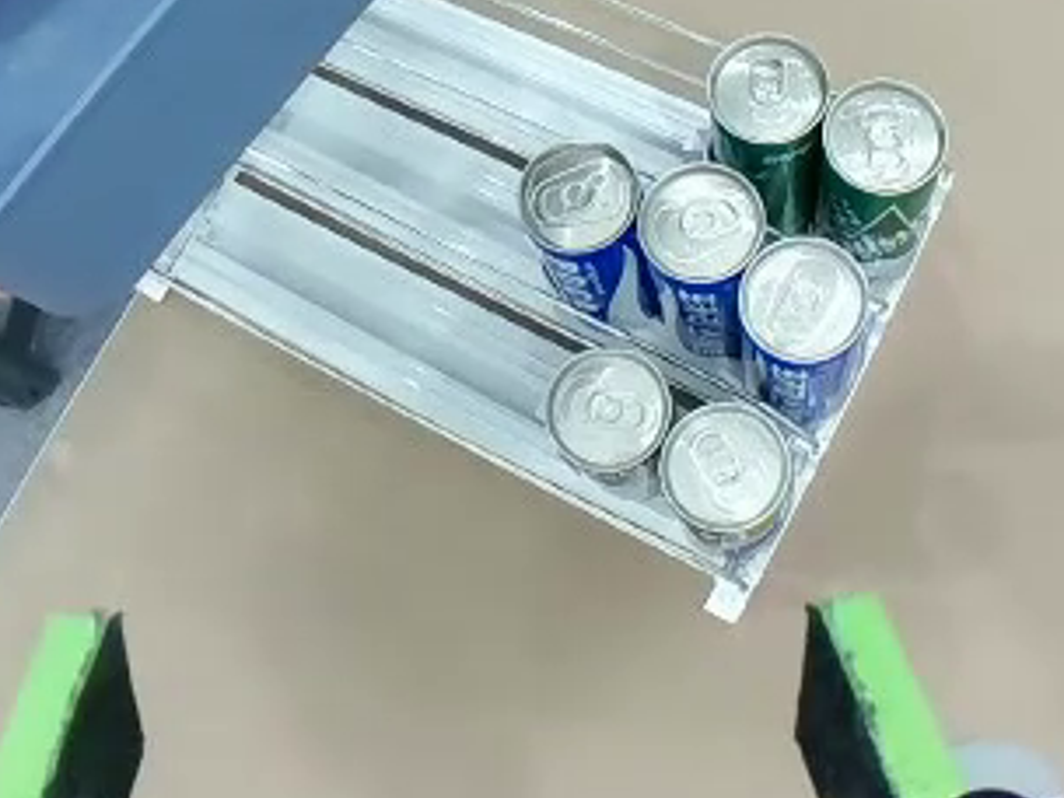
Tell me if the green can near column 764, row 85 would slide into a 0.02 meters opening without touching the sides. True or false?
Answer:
false
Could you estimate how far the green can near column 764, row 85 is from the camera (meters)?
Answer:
0.516 meters
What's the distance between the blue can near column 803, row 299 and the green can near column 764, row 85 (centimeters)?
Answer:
9.4 centimeters
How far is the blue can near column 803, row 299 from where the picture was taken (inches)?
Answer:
19.0 inches
